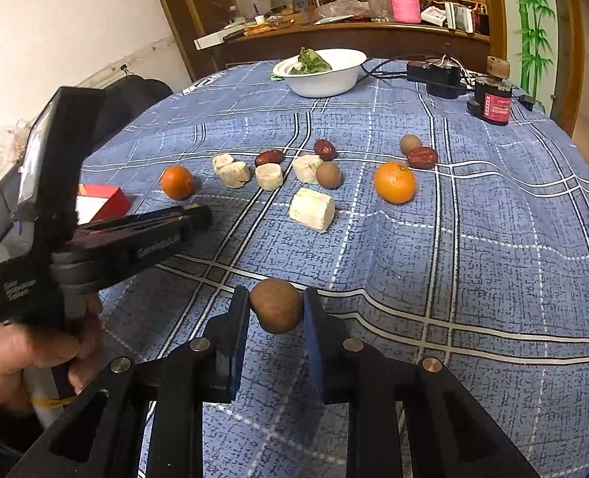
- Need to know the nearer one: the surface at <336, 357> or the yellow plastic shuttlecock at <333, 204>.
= Not in view
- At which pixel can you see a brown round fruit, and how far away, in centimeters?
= <276, 306>, 10.6 cm
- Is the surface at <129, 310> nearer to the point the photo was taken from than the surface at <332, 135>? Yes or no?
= Yes
